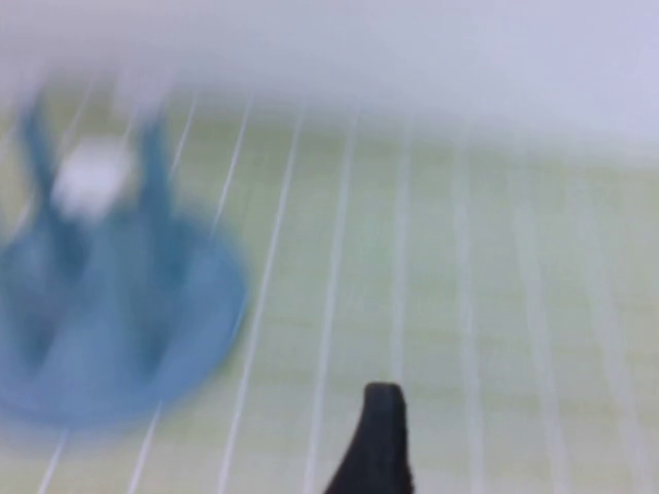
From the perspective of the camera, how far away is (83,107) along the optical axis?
57.8cm

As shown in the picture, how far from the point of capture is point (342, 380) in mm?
404

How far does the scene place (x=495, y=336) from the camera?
0.44m

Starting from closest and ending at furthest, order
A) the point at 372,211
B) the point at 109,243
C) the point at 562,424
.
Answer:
the point at 109,243, the point at 562,424, the point at 372,211

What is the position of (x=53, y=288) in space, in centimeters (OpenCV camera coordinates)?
(-18.6, 2.3, 43.5)

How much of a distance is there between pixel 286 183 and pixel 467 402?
0.24 meters

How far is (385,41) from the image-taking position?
52.2 centimetres

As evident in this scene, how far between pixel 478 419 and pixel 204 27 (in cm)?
38.4

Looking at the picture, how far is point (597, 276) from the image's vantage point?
0.48 metres

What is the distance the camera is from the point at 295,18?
516mm

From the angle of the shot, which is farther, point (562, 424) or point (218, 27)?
point (218, 27)

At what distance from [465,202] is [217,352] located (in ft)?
0.82

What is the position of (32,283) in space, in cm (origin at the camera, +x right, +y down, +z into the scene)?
(-20.2, 2.0, 43.8)

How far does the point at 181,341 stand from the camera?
0.41 meters

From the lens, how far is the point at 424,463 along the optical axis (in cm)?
8.6

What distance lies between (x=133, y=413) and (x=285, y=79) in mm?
322

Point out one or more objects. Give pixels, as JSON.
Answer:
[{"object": "cup stand", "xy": [114, 341]}]

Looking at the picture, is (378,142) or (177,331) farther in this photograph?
(378,142)
